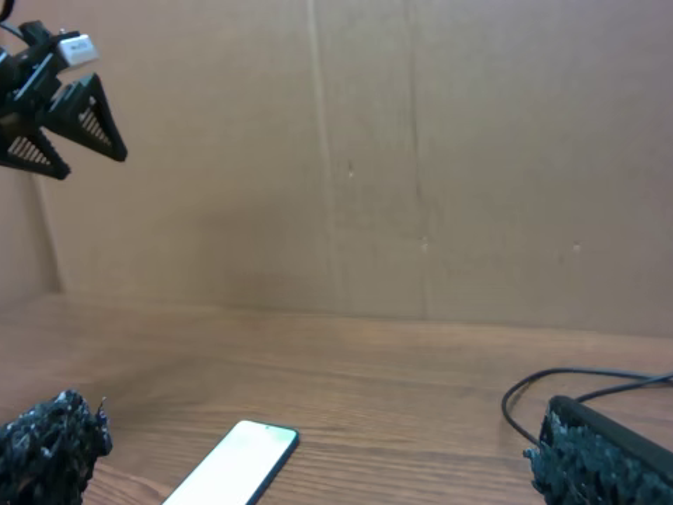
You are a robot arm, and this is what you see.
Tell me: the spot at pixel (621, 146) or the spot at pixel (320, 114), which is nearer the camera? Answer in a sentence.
Of the two, the spot at pixel (621, 146) and the spot at pixel (320, 114), the one nearest the camera is the spot at pixel (621, 146).
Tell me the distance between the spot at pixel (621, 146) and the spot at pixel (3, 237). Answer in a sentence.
The distance of the spot at pixel (621, 146) from the spot at pixel (3, 237) is about 1.138 m.
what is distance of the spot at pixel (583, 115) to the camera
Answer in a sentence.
In this image, the depth of the spot at pixel (583, 115) is roughly 0.528 m.
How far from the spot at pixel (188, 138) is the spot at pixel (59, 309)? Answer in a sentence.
The vector from the spot at pixel (59, 309) to the spot at pixel (188, 138) has a length of 0.471 m.
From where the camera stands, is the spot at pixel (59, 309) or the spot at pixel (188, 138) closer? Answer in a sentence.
For the spot at pixel (59, 309) versus the spot at pixel (188, 138), closer to the camera is the spot at pixel (188, 138).
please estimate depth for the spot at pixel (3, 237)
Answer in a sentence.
The distance between the lens and the spot at pixel (3, 237) is 0.958 m.
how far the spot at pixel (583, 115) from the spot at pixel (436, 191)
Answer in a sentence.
The spot at pixel (583, 115) and the spot at pixel (436, 191) sit about 0.191 m from each other.
